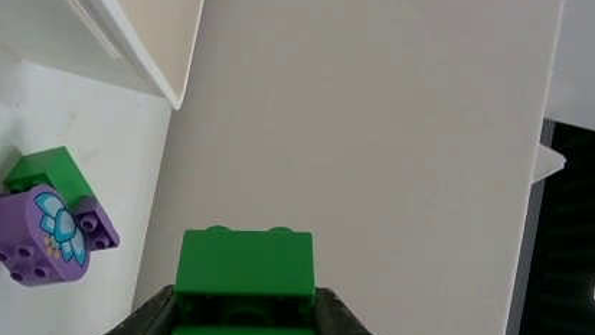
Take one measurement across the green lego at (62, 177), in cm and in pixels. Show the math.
True size ≈ 4.4 cm
Endpoints: (18, 163), (90, 186)
Size in pixels = √((90 - 18)² + (186 - 163)²) = 76 px
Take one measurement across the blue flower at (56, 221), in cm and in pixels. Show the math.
True size ≈ 5.0 cm
Endpoints: (38, 195), (84, 262)
Size in pixels = √((84 - 38)² + (262 - 195)²) = 81 px
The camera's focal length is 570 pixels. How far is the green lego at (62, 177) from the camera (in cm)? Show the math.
Distance from the camera = focal length × true size / size in pixels = 570 × 4.4 / 76 = 33.0 cm
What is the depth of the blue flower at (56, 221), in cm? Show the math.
Distance from the camera = focal length × true size / size in pixels = 570 × 5.0 / 81 = 35.2 cm
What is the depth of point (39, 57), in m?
0.30
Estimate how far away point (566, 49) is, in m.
1.16
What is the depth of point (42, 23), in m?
0.23
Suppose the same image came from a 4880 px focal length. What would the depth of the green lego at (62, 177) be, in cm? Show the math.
Distance from the camera = focal length × true size / size in pixels = 4880 × 4.4 / 76 = 282.5 cm
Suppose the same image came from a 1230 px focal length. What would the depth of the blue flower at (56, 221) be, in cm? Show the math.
Distance from the camera = focal length × true size / size in pixels = 1230 × 5.0 / 81 = 75.9 cm
